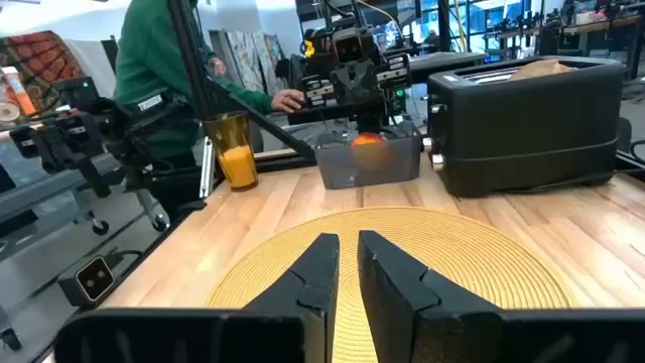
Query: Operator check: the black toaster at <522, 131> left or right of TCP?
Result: Right.
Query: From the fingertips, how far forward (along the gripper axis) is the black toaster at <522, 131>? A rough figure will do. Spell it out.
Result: Three hundred forty-eight millimetres.
